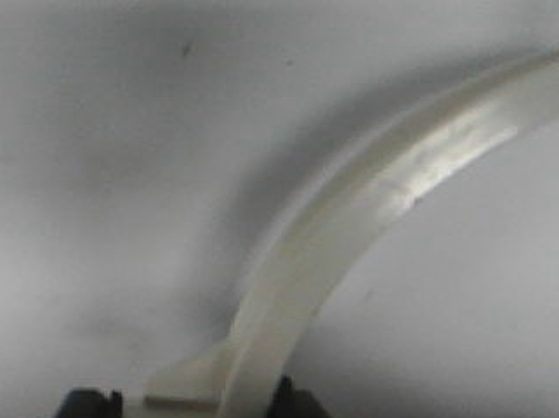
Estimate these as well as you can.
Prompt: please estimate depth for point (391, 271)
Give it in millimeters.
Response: 149 mm

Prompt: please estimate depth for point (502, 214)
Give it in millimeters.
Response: 153 mm

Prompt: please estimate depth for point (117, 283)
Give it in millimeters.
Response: 138 mm

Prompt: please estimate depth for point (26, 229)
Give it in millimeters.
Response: 134 mm

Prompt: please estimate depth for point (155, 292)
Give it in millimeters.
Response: 139 mm

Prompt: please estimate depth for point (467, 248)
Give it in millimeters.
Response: 152 mm

